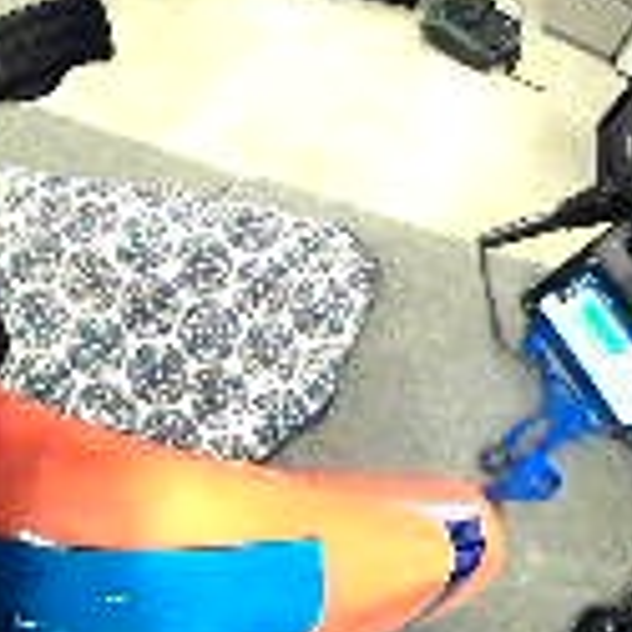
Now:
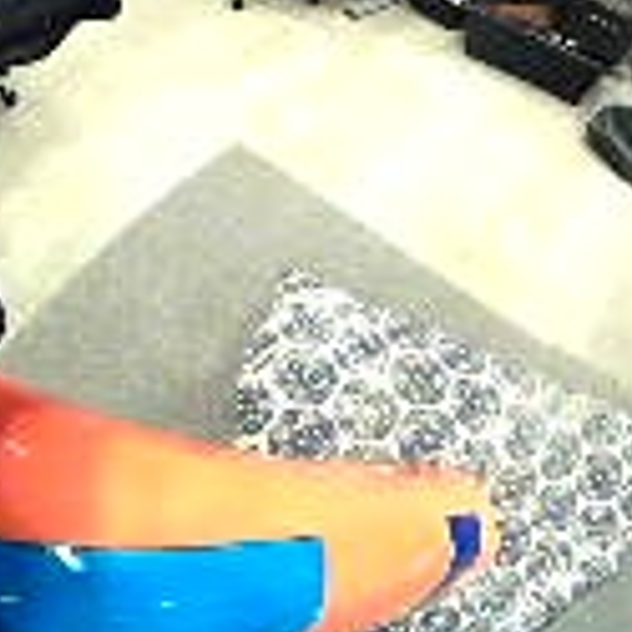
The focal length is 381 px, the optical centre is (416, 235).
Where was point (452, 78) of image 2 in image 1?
[282, 9]
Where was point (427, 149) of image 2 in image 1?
[257, 79]
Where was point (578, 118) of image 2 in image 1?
[416, 19]
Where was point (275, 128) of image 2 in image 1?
[107, 101]
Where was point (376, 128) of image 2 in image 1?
[204, 73]
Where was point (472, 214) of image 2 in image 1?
[309, 130]
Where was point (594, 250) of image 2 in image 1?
[443, 137]
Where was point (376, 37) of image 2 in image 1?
out of view
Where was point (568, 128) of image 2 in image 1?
[407, 30]
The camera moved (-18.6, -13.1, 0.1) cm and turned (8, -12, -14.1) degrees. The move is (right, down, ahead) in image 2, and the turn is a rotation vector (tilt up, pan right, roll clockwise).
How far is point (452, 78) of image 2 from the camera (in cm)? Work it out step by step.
Match in image 1: (282, 9)
Lens distortion: too large to triangulate
Estimated depth ≈ 155.8 cm
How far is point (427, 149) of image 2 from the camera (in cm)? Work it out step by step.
Match in image 1: (257, 79)
Lens distortion: too large to triangulate
Estimated depth ≈ 129.0 cm
